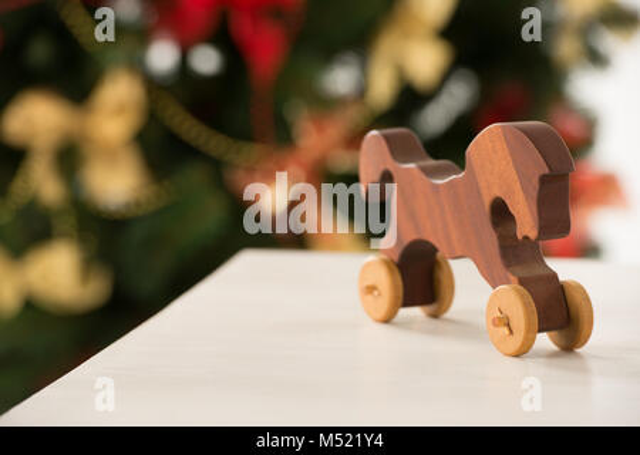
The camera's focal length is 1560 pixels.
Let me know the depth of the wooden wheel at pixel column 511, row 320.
721 millimeters
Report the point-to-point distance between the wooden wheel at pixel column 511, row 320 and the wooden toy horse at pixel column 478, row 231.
48 millimeters
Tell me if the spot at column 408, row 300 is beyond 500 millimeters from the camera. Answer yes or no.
yes
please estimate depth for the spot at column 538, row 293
724 millimeters
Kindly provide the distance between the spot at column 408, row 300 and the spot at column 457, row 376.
112 millimeters
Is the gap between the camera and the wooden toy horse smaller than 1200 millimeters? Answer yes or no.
yes
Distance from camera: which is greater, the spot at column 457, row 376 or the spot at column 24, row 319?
the spot at column 24, row 319
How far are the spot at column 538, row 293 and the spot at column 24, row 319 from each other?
479 millimeters
